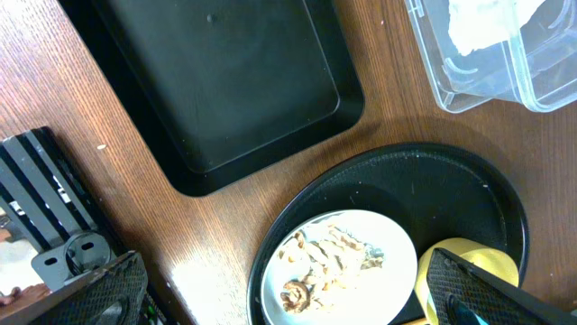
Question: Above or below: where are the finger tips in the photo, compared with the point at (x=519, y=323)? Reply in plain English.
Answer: The finger tips appear above the point at (x=519, y=323) in the photo.

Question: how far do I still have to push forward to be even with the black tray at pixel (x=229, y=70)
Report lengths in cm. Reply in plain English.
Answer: The black tray at pixel (x=229, y=70) is 21.4 centimeters ahead.

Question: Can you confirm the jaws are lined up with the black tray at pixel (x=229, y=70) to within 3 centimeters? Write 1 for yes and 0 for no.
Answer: 0

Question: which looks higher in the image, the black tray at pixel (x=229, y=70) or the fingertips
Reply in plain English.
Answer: The black tray at pixel (x=229, y=70) is higher in the image.

